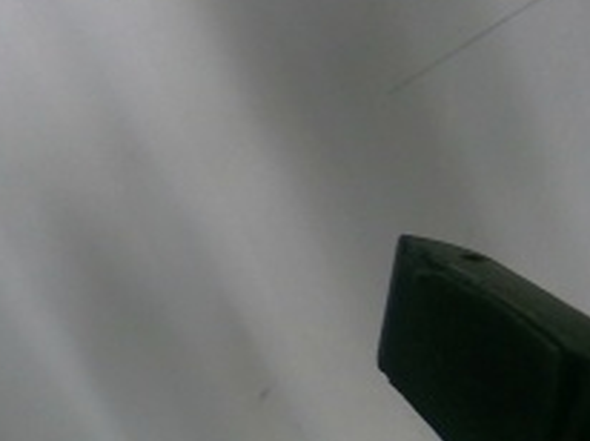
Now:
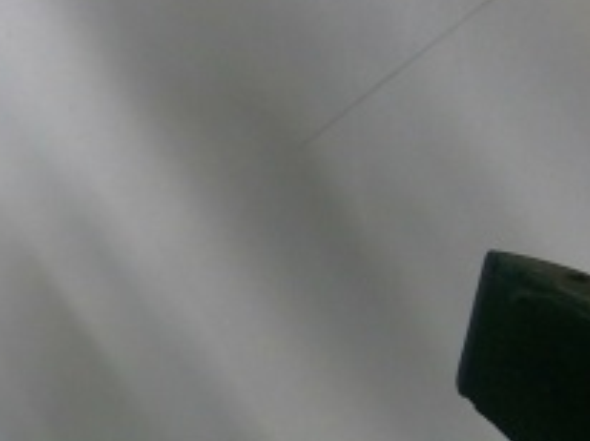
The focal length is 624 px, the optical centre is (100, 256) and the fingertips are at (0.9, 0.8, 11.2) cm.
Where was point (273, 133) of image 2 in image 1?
[367, 74]
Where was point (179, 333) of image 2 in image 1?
[232, 278]
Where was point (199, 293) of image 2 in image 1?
[258, 240]
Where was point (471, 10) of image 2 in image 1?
out of view
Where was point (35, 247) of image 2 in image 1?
[95, 179]
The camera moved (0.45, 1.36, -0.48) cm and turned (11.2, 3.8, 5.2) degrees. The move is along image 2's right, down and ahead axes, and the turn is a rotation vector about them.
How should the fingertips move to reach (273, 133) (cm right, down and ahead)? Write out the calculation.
Same point in image 1: (367, 74)
Lens distortion: small
Corrected for the turn = (367, 74) rotated by (-11.2, -3.8, -5.2) degrees = (299, 184)
Parallax in y = 184 - 133 = 51 px
Pixels from centre = 184 - 256 = -72 px
Depth = (focal length * move down - pixels from centre * move ahead) / parallax = (624 * 1.36 - (-72) * (-0.48)) / 51 = (848.64 - 34.56) / 51 = 814.08 / 51 = 16.0 cm
Right of the camera = (x - centre x) * depth / focal length = (273 - 100) * 16.0 / 624 = 4.4 cm
Down from the camera = (y - centre y) * depth / focal length = (133 - 256) * 16.0 / 624 = -3.2 cm
From the fingertips = (right, down, depth) - fingertips = (4.4, -3.2, 16.0) - (0.9, 0.8, 11.2) = (3.5, -4.0, 4.8) cm
Between the fingers? no
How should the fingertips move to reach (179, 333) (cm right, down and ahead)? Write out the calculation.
Same point in image 1: (232, 278)
Lens distortion: small
Corrected for the turn = (232, 278) rotated by (-11.2, -3.8, -5.2) degrees = (199, 391)
Parallax in y = 391 - 333 = 58 px
Pixels from centre = 391 - 256 = 135 px
Depth = (focal length * move down - pixels from centre * move ahead) / parallax = (624 * 1.36 - 135 * (-0.48)) / 58 = (848.64 - (-64.8)) / 58 = 913.44 / 58 = 15.7 cm
Right of the camera = (x - centre x) * depth / focal length = (179 - 100) * 15.7 / 624 = 2.0 cm
Down from the camera = (y - centre y) * depth / focal length = (333 - 256) * 15.7 / 624 = 1.9 cm
From the fingertips = (right, down, depth) - fingertips = (2.0, 1.9, 15.7) - (0.9, 0.8, 11.2) = (1.1, 1.1, 4.5) cm
Between the fingers? no
